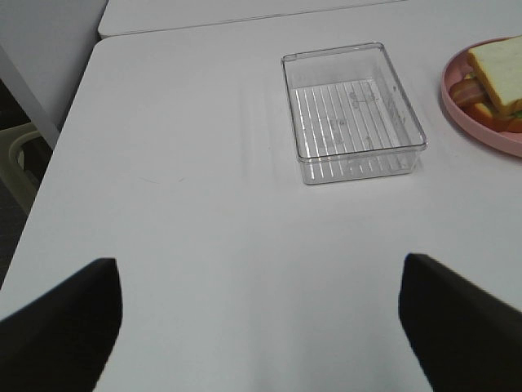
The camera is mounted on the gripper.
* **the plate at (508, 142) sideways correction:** right: 26.6 cm
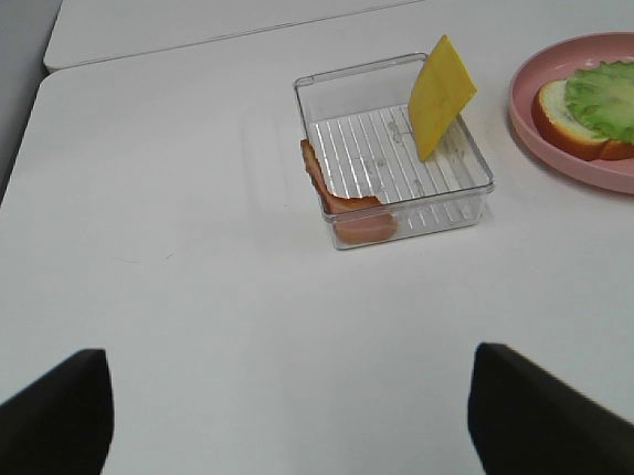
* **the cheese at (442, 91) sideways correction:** right: 14.0 cm
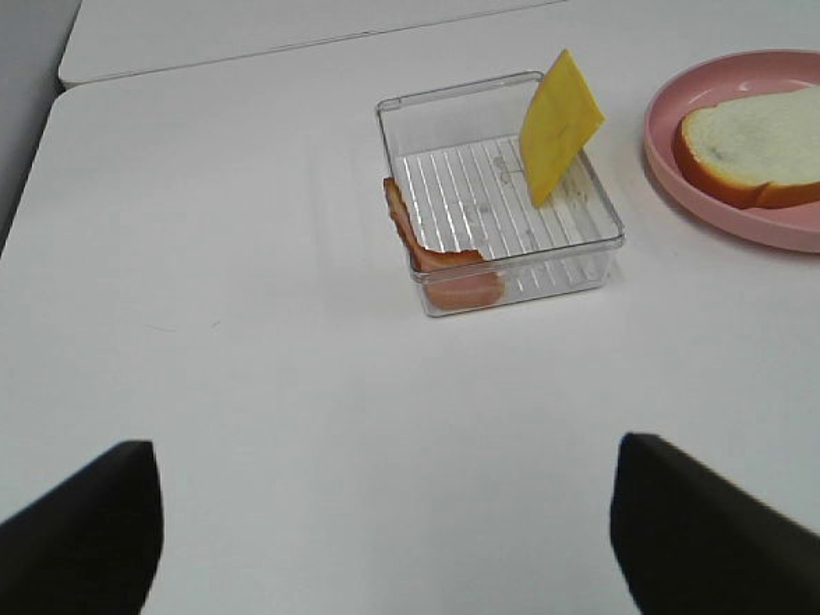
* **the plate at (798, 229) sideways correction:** right: 25.8 cm
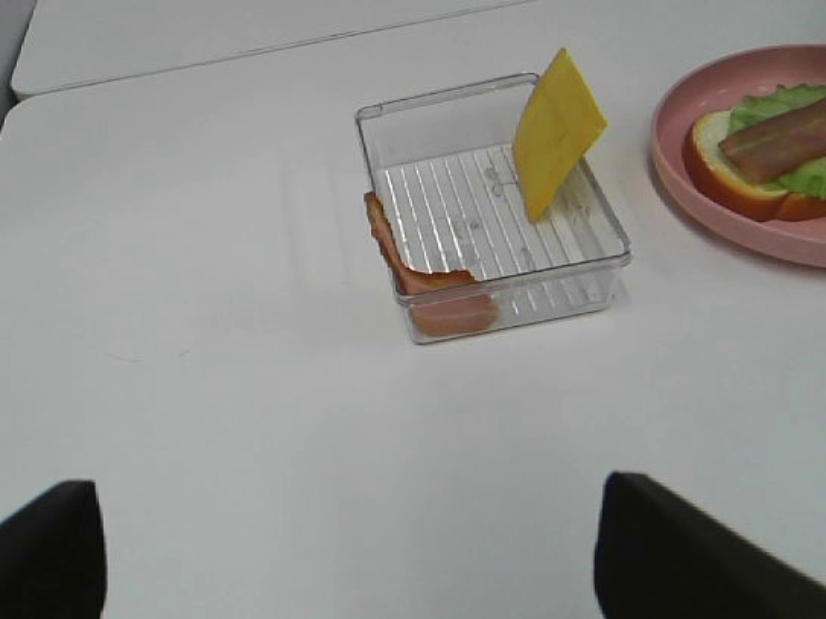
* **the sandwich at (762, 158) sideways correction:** right: 25.8 cm
